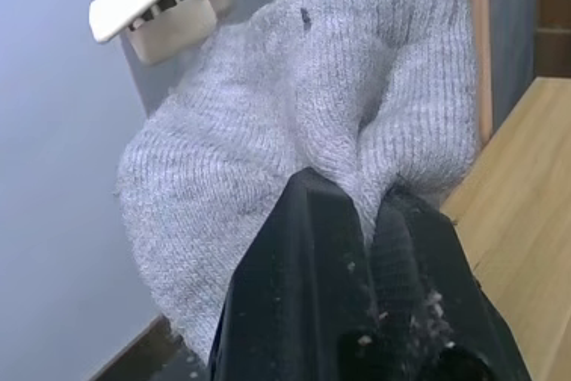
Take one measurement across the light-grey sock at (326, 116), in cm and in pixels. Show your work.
True size ~ 7.7 cm
Endpoints: (133, 248), (469, 19)
Size in pixels = sqrt((469 - 133)**2 + (248 - 19)**2) = 407 px
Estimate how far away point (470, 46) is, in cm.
10.9
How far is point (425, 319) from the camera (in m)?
0.063
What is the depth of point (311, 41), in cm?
10.9
